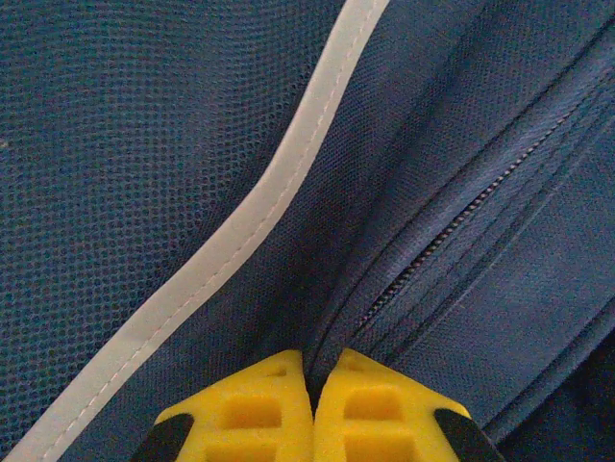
Estimate the camera's range to the spot at (505,345).
Estimated at 11.5 centimetres.

What's the distance to the zip at (452,226) from the camera position?
About 8.3 centimetres from the camera.

What's the z-distance of the spot at (411,57) from the camera?
Close to 9.8 centimetres.

what is distance of the spot at (234,403) to the camera
7.0 centimetres.

Looking at this photo, what's the depth of the spot at (102,320)?
It's 8.7 centimetres away.

what depth is the spot at (473,171) at
It's about 7.8 centimetres away.

In the actual world, the spot at (415,350) is how far from the zip at (452,226)?
Just about 4.1 centimetres.

